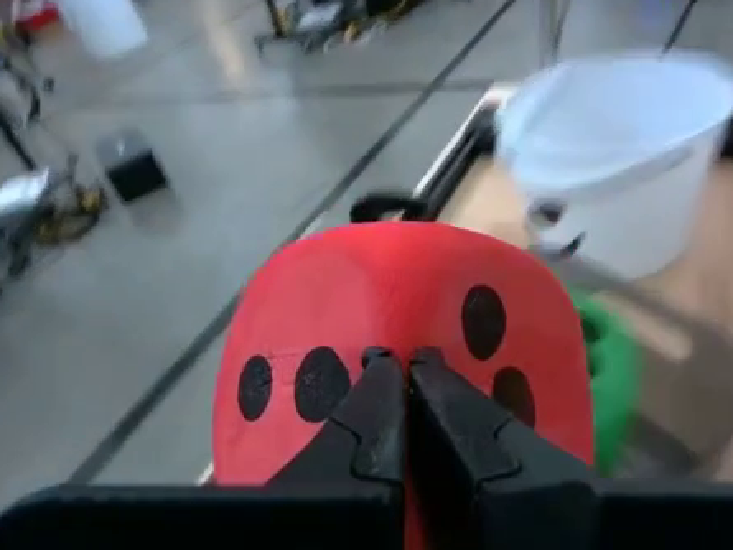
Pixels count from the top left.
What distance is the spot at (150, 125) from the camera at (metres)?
3.61
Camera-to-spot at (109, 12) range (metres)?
4.77
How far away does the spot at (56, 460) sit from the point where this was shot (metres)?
1.53
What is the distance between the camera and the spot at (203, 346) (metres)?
1.75
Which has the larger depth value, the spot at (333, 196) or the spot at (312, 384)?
spot at (333, 196)
